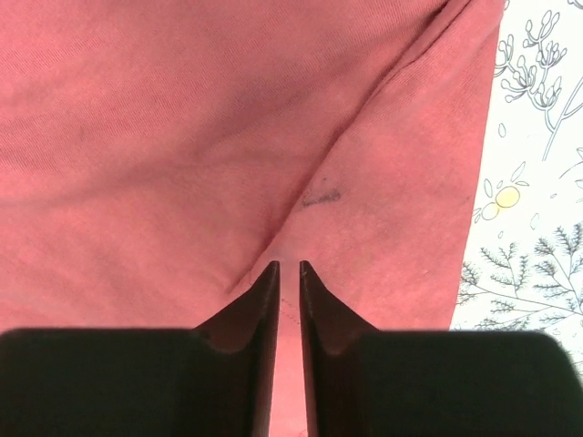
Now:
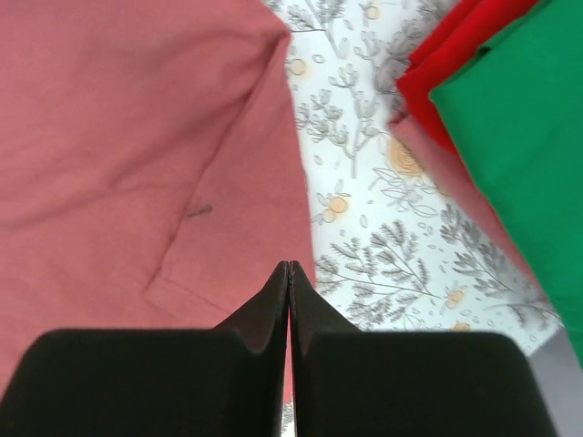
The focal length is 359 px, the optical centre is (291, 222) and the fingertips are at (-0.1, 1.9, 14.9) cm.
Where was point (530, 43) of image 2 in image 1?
out of view
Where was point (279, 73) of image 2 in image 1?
out of view
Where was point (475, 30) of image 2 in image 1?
out of view
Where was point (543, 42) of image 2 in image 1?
out of view
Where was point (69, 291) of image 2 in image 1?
[125, 291]
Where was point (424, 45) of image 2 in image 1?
out of view
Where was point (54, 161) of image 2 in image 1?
[108, 109]
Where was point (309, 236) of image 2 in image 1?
[465, 240]
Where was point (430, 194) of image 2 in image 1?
out of view
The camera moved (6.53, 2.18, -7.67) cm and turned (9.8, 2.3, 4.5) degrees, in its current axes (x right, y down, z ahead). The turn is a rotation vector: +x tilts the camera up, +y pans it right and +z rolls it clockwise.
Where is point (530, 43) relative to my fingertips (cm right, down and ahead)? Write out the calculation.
Match in image 1: out of view, so can't triangulate
Depth by eye ≈ 16.5 cm
Right of the camera ≈ 11.1 cm
Down from the camera ≈ -8.4 cm
From the fingertips = (right, down, depth) - fingertips = (11.1, -8.4, 16.5) - (-0.1, 1.9, 14.9) = (11.2, -10.3, 1.6) cm
Between the fingers? no
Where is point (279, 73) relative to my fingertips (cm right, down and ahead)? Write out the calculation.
Match in image 1: out of view, so can't triangulate
Depth by eye ≈ 20.6 cm
Right of the camera = (x - centre x) × depth / focal length = (279 - 291) × 20.6 / 359 = -0.7 cm
Down from the camera = (y - centre y) × depth / focal length = (73 - 222) × 20.6 / 359 = -8.5 cm
From the fingertips = (right, down, depth) - fingertips = (-0.7, -8.5, 20.6) - (-0.1, 1.9, 14.9) = (-0.6, -10.4, 5.7) cm
Between the fingers? no
